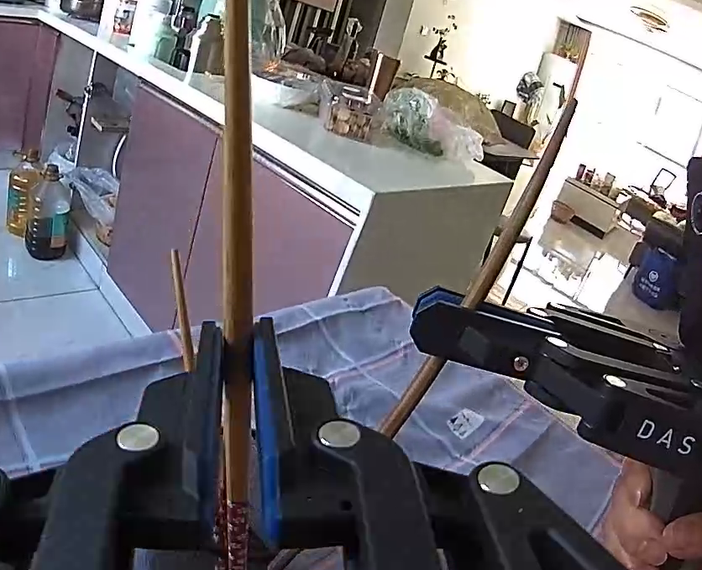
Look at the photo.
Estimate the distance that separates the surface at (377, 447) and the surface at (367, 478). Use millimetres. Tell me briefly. They're about 8 mm apart.
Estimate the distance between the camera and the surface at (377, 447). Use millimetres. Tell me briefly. I'd say 83 mm.
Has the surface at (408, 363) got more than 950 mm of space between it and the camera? nope
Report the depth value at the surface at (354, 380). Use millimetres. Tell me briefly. Maybe 513 mm.
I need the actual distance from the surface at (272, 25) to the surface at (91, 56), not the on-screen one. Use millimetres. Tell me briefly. Close to 648 mm.
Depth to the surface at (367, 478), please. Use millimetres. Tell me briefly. 76 mm, roughly.
